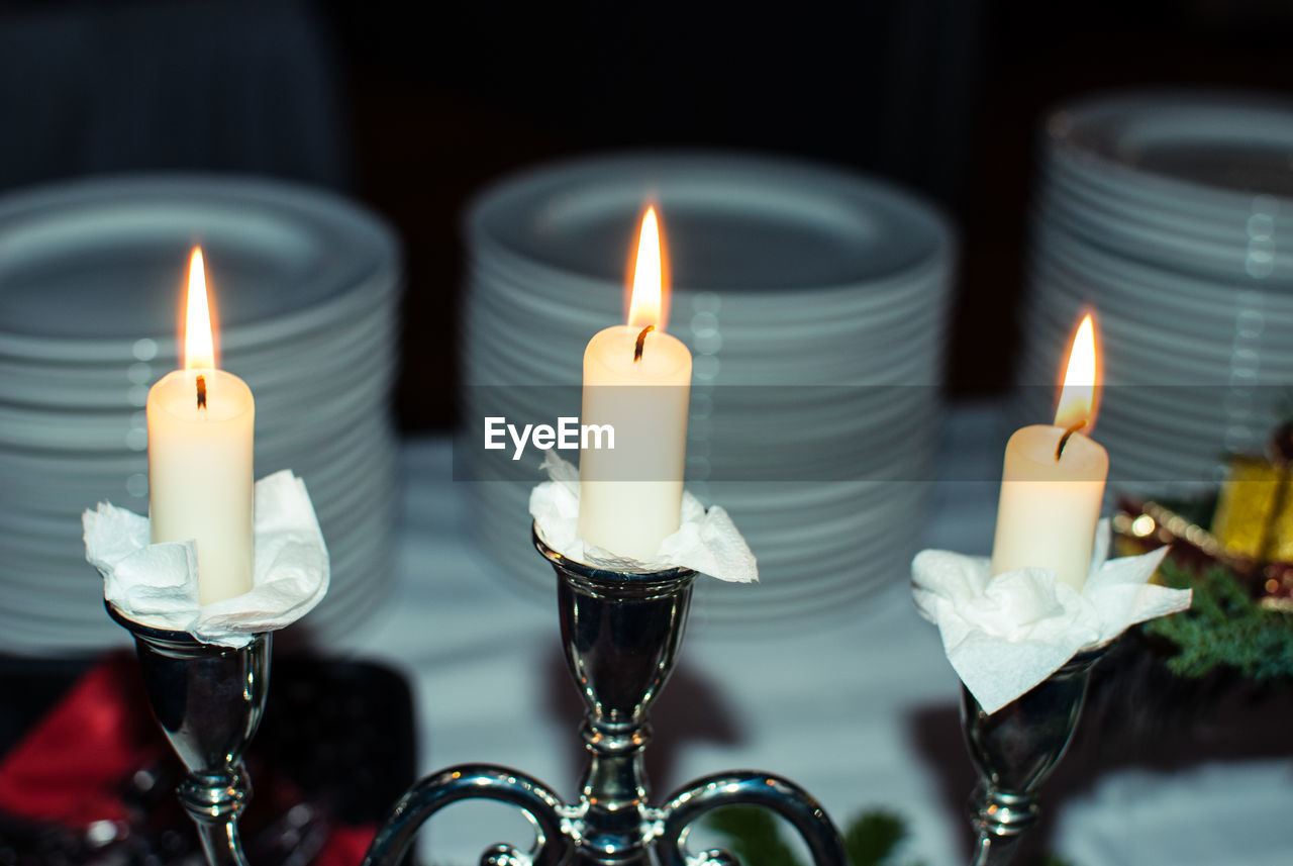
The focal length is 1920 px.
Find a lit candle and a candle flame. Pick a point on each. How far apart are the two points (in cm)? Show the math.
Lit candle: at (204, 457), depth ≈ 43.3 cm
Candle flame: at (650, 277), depth ≈ 45.1 cm
Gap across the image ≈ 10.9 cm
Depth gap = 45.1 - 43.3 = 1.8 cm
Straight-line distance = sqrt(gap across the image^2 + depth gap^2) = sqrt(10.9^2 + 1.8^2) = 11.0 cm
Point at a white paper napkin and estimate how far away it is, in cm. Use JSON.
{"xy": [1030, 612], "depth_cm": 44.0}
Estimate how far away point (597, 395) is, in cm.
43.2
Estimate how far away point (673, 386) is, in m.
0.428
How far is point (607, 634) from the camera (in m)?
0.456
